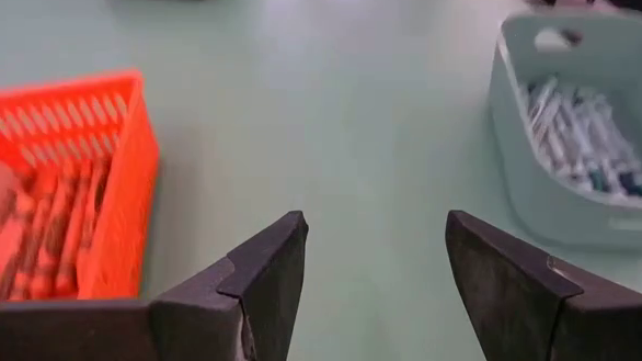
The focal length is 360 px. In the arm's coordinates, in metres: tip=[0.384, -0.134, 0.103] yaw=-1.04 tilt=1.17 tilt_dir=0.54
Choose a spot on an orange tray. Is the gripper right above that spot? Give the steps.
Orange tray: at (88, 175)
Spot straight below the gripper: (367, 339)
Offset right in the picture ≈ -0.174 m
Offset up in the picture ≈ 0.092 m
Picture right, in the arm's axes = (cos(yaw), sin(yaw)) = (cos(-1.04), sin(-1.04)) = (0.506, -0.862)
Picture up, in the arm's axes = (-sin(yaw), cos(yaw)) = (0.862, 0.506)
Move = offset right · picture right + offset up · picture up = -0.174 · (0.506, -0.862) + 0.092 · (0.862, 0.506) = (-0.009, 0.197) m
New position = tip + move = (0.384, -0.134) + (-0.009, 0.197) = (0.375, 0.063) m
Distance to move = √((-0.009)² + 0.197²) = 0.197 m
Lined up (within 0.02 m)? 0.197 ≥ 0.02, so no
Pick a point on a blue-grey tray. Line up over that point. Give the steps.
Blue-grey tray: at (586, 140)
Spot straight below the gripper: (367, 339)
Offset right in the picture ≈ 0.145 m
Offset up in the picture ≈ 0.110 m
Picture right, in the arm's axes = (cos(yaw), sin(yaw)) = (cos(-1.04), sin(-1.04)) = (0.506, -0.862)
Picture up, in the arm's axes = (-sin(yaw), cos(yaw)) = (0.862, 0.506)
Move = offset right · picture right + offset up · picture up = 0.145 · (0.506, -0.862) + 0.110 · (0.862, 0.506) = (0.168, -0.069) m
New position = tip + move = (0.384, -0.134) + (0.168, -0.069) = (0.552, -0.203) m
Distance to move = √(0.168² + (-0.069)²) = 0.182 m
Lined up before the move (within 0.02 m)? 0.182 ≥ 0.02, so no
